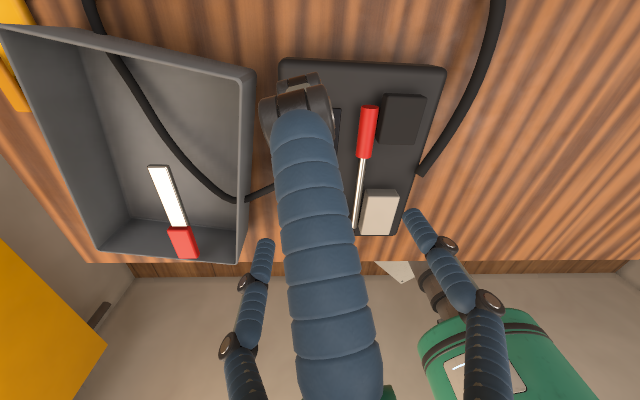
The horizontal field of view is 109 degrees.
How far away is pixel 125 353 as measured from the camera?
1.237 m

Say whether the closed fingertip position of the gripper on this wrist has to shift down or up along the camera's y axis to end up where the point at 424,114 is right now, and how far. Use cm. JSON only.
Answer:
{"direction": "up", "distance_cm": 10.9}

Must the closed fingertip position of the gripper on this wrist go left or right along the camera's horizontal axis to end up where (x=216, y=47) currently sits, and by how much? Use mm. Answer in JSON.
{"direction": "left", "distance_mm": 141}

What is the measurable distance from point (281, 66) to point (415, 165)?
0.230m

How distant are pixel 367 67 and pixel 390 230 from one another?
27.0cm

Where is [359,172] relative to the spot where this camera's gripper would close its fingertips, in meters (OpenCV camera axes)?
(0.051, -0.036, 0.160)

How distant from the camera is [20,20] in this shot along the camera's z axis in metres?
0.263

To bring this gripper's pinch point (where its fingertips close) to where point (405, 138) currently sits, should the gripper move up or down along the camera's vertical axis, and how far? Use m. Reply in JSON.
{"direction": "up", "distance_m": 0.076}

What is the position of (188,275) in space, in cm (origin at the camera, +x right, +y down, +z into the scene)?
(-93.2, 53.5, 163.4)

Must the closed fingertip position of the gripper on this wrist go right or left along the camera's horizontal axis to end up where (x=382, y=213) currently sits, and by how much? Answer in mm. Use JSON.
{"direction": "right", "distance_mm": 93}

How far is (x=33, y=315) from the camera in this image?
754 mm

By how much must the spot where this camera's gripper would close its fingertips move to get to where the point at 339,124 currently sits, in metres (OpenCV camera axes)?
(0.019, -0.095, 0.127)

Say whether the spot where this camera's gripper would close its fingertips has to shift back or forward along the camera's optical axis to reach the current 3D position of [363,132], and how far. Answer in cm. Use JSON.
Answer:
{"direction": "forward", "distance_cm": 12.0}

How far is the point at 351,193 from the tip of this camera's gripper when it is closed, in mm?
201

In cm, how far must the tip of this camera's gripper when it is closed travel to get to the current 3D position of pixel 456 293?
10.1

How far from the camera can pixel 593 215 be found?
0.502 meters

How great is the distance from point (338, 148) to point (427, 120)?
12.4cm

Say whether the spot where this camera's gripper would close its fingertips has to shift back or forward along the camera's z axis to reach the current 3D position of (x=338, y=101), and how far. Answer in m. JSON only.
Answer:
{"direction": "forward", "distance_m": 0.115}

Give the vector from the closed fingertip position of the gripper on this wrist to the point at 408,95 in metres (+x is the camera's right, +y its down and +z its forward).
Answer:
(0.100, -0.122, 0.102)

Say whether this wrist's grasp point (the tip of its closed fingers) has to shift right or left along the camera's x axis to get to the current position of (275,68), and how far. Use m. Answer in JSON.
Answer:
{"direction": "left", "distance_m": 0.067}
